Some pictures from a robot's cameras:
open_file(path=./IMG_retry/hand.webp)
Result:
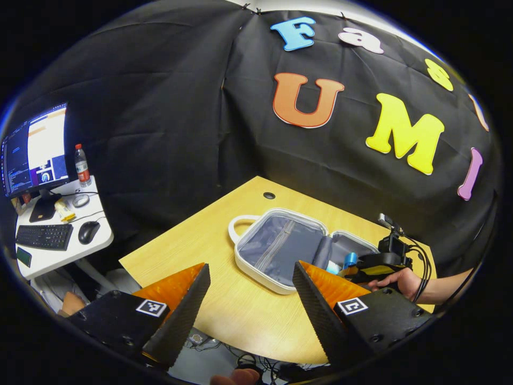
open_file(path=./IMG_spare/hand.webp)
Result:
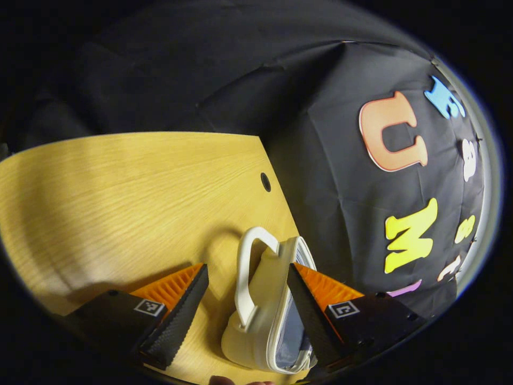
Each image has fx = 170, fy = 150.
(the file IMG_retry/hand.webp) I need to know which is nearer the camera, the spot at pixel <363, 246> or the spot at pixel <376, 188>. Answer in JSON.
{"value": "spot at pixel <363, 246>"}

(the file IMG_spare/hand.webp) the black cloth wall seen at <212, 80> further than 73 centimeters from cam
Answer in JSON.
{"value": false}

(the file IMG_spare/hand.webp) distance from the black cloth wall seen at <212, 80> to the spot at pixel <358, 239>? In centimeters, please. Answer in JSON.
{"value_cm": 77.4}

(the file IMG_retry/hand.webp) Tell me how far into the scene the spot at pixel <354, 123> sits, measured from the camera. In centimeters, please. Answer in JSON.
{"value_cm": 55.0}

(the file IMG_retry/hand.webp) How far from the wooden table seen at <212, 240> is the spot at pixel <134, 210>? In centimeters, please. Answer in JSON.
{"value_cm": 59.8}

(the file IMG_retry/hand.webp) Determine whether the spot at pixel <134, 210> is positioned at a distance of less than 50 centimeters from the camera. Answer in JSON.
{"value": false}

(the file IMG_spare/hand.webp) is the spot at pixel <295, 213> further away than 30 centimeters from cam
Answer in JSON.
{"value": true}

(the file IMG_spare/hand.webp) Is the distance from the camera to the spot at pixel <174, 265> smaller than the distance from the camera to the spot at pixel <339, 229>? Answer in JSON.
{"value": true}

